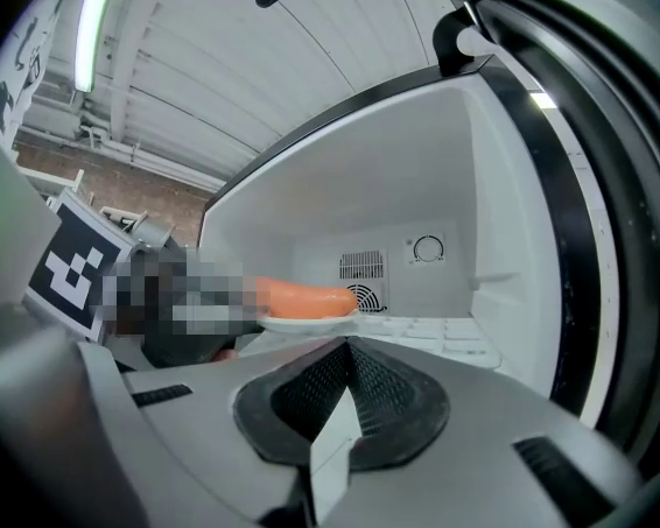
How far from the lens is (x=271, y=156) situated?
0.497 ft

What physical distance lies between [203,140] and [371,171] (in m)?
2.845

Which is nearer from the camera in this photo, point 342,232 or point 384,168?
point 384,168

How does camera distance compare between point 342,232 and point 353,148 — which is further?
point 342,232

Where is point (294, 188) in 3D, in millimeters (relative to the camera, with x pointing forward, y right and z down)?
(183, -40, -83)

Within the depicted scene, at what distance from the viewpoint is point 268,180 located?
169 millimetres

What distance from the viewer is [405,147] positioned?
11.1 cm

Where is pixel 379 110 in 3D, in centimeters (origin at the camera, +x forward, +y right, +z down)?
(8.5, 3.0, -9.7)

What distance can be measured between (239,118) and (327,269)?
227.9 centimetres

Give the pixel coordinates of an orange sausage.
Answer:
(308, 297)

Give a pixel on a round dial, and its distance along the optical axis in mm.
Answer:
[428, 250], 239 mm

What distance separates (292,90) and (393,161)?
1974 mm

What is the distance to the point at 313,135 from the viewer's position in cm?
11.7

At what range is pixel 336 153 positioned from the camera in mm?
128

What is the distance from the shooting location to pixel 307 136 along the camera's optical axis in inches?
4.78

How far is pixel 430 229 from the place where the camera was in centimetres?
23.6

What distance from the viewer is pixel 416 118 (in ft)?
0.277

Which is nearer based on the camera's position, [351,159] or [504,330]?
[504,330]

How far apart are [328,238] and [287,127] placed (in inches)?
83.65
